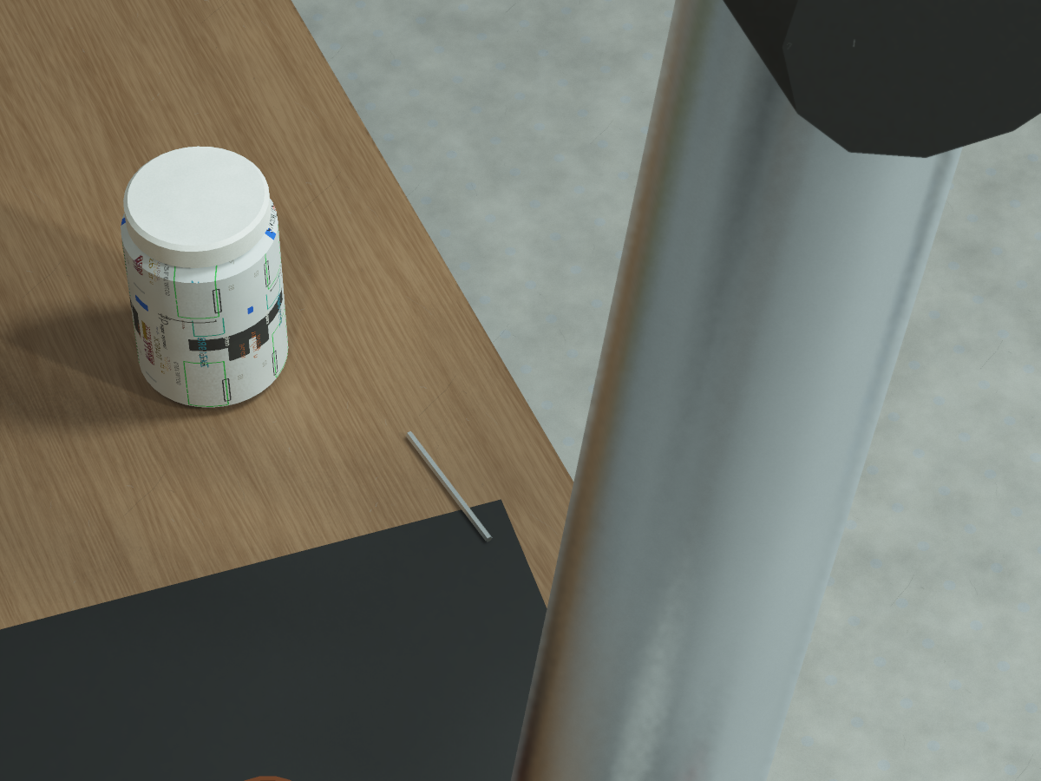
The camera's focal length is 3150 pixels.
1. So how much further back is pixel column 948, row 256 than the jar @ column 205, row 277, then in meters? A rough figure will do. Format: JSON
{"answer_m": 1.1}
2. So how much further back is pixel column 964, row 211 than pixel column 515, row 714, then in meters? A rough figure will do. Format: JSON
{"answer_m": 1.2}
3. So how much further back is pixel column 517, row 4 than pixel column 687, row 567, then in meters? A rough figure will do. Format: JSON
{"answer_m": 1.9}
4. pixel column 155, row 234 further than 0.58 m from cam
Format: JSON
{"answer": true}
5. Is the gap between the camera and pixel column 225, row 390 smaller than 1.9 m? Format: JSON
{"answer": true}
